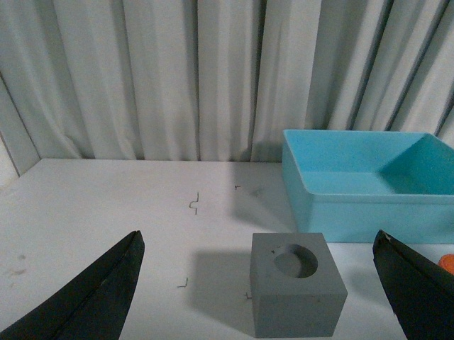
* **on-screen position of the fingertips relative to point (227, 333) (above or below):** above
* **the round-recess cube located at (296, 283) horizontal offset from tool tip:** 6.4cm right
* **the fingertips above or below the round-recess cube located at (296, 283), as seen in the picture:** above
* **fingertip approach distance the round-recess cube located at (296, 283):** 11.9cm
